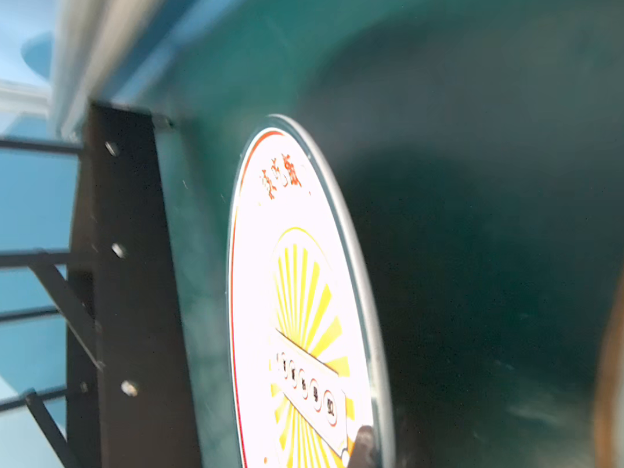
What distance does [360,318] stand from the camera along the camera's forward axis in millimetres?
83

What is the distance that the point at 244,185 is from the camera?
20.0cm

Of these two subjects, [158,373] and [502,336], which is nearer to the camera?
[502,336]

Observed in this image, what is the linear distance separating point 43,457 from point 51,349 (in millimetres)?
174

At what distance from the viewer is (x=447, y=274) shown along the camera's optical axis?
4.69 inches

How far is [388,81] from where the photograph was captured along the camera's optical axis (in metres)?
0.140

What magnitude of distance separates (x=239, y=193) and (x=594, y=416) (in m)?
0.172

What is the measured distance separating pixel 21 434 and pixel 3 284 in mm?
239

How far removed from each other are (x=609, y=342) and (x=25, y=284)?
82.5 cm

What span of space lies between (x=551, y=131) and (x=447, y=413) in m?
0.084

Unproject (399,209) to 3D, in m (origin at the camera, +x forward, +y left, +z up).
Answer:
(0.140, -0.033, 0.009)

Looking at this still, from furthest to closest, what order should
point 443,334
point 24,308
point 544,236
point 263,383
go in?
1. point 24,308
2. point 263,383
3. point 443,334
4. point 544,236

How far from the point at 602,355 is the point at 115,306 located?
0.296 m

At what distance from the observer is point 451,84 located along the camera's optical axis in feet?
0.378

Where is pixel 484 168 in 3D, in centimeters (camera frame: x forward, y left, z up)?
(10.7, -5.0, 1.8)

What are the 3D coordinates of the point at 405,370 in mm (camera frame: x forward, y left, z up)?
(138, -34, -45)

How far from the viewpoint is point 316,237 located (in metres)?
0.139

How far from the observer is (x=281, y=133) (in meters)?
0.134

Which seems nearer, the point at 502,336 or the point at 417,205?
the point at 502,336

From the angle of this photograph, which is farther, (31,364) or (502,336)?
(31,364)

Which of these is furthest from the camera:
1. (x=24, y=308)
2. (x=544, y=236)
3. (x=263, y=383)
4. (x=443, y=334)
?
(x=24, y=308)

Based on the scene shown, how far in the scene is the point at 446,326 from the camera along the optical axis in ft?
0.395

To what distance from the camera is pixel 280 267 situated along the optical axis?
7.12 inches
